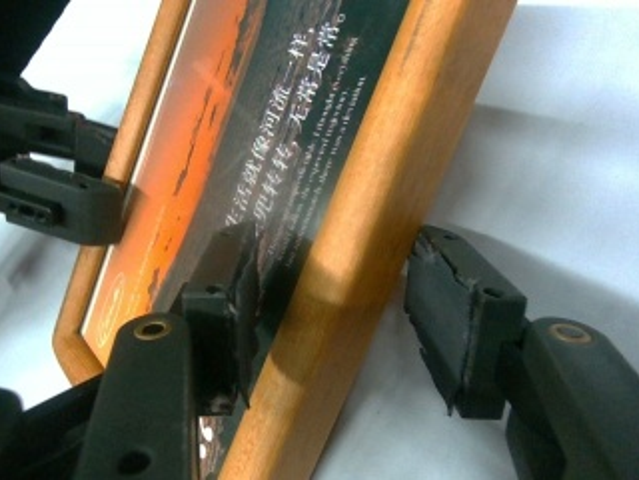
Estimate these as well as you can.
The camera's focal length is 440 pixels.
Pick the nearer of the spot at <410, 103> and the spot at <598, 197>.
the spot at <410, 103>
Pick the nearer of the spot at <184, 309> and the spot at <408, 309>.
the spot at <184, 309>
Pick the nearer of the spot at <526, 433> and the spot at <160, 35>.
the spot at <526, 433>
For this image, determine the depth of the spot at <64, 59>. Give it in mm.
348 mm
